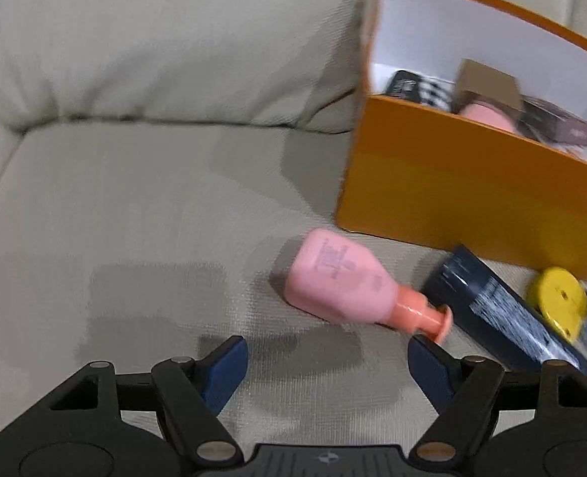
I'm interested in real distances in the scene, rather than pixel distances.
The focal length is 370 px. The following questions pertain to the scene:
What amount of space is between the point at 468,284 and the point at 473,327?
0.099 feet

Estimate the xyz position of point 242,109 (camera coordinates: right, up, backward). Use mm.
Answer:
(-42, 105, -289)

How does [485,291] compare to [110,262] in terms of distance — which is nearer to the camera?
[485,291]

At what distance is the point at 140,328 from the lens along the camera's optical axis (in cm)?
22.0

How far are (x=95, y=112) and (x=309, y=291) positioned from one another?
267 millimetres

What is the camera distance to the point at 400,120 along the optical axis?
0.514ft

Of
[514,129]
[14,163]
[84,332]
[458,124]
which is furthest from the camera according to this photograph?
[14,163]

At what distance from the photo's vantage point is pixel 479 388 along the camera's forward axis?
77 mm

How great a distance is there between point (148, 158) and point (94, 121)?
9.4 cm

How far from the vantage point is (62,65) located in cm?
26.2

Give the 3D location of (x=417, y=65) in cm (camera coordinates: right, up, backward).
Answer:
(12.1, 17.6, -33.2)

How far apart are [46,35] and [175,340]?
0.299m

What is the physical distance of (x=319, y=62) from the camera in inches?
10.84

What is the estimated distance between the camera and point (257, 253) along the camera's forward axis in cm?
24.5

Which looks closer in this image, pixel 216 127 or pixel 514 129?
pixel 514 129

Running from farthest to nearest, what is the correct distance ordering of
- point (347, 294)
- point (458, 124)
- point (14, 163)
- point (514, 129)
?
1. point (14, 163)
2. point (514, 129)
3. point (347, 294)
4. point (458, 124)

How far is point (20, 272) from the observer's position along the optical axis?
0.786ft

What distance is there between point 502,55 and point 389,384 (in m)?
0.318

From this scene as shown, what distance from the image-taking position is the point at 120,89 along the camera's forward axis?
0.914ft

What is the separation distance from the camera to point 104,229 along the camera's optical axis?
0.256 m

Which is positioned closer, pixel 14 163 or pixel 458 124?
pixel 458 124

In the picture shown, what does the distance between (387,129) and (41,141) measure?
1.113ft

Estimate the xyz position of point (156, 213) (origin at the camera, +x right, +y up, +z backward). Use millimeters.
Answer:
(-101, 19, -262)
